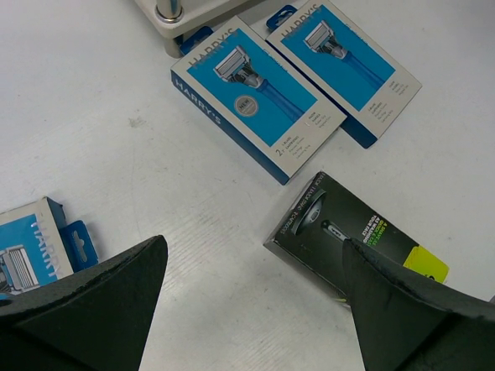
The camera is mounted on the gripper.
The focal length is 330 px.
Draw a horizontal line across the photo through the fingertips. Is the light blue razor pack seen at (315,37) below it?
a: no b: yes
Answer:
a
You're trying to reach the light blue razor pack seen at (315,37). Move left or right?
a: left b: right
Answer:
b
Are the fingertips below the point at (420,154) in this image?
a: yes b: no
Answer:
a
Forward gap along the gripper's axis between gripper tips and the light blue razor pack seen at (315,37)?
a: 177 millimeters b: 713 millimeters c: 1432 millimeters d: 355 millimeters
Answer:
d
